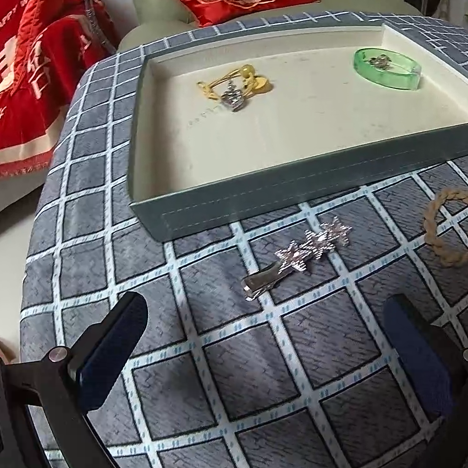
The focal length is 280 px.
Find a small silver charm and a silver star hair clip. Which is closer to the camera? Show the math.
Small silver charm: at (234, 99), depth ~ 21.1 cm
Silver star hair clip: at (333, 233), depth ~ 14.4 cm
Compare the depths: 14.4 < 21.1
Answer: silver star hair clip
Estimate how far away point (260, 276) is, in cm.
13.3
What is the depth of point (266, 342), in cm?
11.5
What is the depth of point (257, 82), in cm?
22.0
